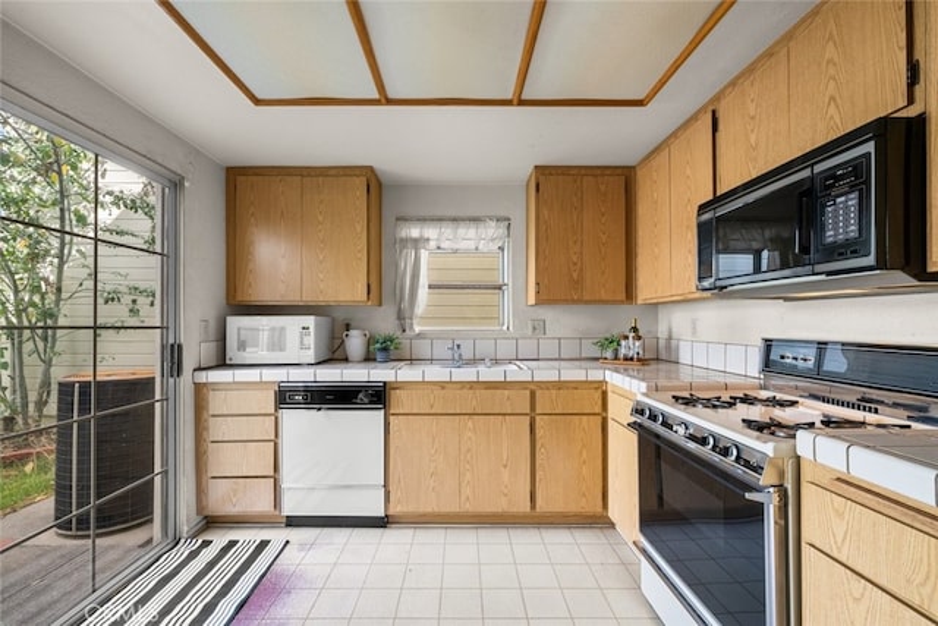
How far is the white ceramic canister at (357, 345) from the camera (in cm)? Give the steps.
Edge pixels: (356, 329), (356, 362)
Actual size ≈ 23.1 cm
Size in pixels = 362 - 329 = 33 px
Focal length ≈ 450 px
Distance from the camera = focal length * actual size / size in pixels = 450 * 23.1 / 33 = 315.0 cm
